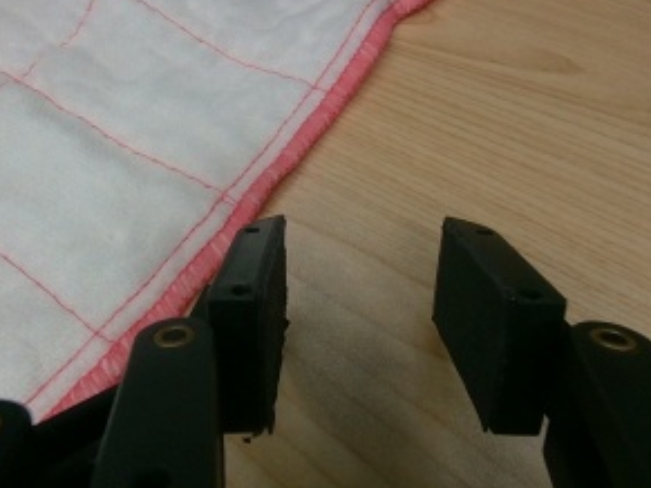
Between the spot at [99, 189] and the spot at [106, 366], what's closest to the camera?
Answer:
The spot at [106, 366], it seems.
What's the depth of the spot at [202, 21] in this frame? A rough figure will do.
Answer:
The spot at [202, 21] sits about 171 mm away.
Which one is less deep in the scene, the spot at [16, 19] or the spot at [63, 157]?
Answer:
The spot at [63, 157] is the nearer one.
Distance between the spot at [106, 366] and the spot at [379, 354] please
A rough figure will do.
Answer:
roughly 61 mm
How far into the scene is the spot at [379, 354], counting from the camera? A rough figure will do.
Answer:
Around 111 mm.
how about the spot at [189, 283], is it farther than 72 mm from the camera
Answer:
yes
How distant is the spot at [63, 157] from the spot at [202, 21]? A rough figure will do.
Answer:
Estimated: 71 mm.
